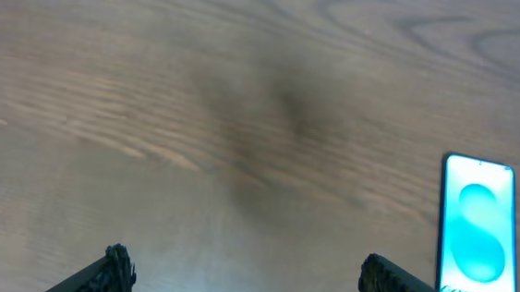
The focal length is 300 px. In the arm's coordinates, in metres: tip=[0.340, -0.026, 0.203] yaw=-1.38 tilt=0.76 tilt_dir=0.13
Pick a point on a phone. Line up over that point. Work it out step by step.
Phone: pixel (477, 254)
Going straight down, the gripper lands at: (232, 264)
Error right in the image ≈ 0.246 m
Error up in the image ≈ 0.010 m
Image right, in the arm's axes = (cos(yaw), sin(yaw)) = (cos(-1.38), sin(-1.38)) = (0.190, -0.982)
Image up, in the arm's axes = (-sin(yaw), cos(yaw)) = (0.982, 0.190)
Move = error right · image right + error up · image up = 0.246 · (0.190, -0.982) + 0.010 · (0.982, 0.190) = (0.057, -0.240) m
New position = tip + move = (0.340, -0.026) + (0.057, -0.240) = (0.397, -0.266) m
Length of the move = √(0.057² + (-0.240)²) = 0.247 m
Lined up before moving (within 0.02 m)? 0.247 ≥ 0.02, so no
